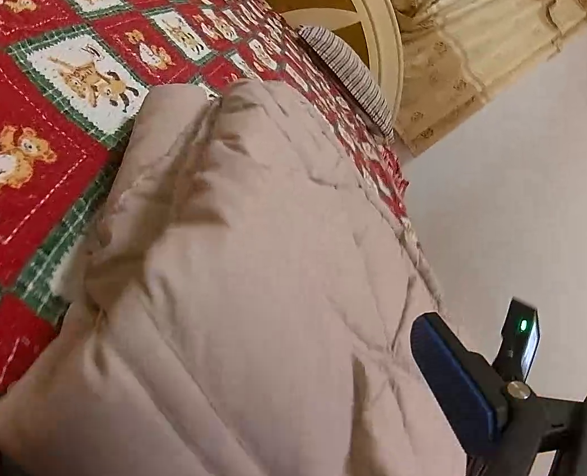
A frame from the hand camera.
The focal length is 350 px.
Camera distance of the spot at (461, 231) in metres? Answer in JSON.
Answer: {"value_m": 1.87}
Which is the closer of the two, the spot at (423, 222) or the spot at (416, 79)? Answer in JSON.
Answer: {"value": "spot at (416, 79)"}
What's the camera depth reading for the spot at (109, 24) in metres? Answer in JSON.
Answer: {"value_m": 0.21}
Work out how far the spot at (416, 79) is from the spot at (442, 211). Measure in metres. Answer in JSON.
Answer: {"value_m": 0.85}
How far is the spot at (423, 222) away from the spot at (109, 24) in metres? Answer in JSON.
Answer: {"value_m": 2.18}
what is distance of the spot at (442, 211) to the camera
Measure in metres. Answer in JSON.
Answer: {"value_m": 2.06}
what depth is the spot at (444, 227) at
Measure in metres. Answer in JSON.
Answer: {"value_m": 1.98}
